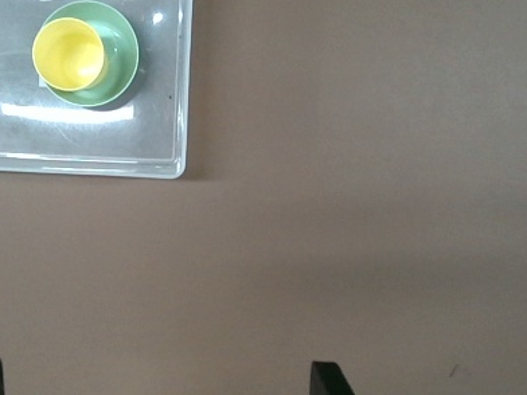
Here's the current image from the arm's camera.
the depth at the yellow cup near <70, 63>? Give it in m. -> 0.573
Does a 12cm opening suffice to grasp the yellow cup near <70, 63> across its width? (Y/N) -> Y.
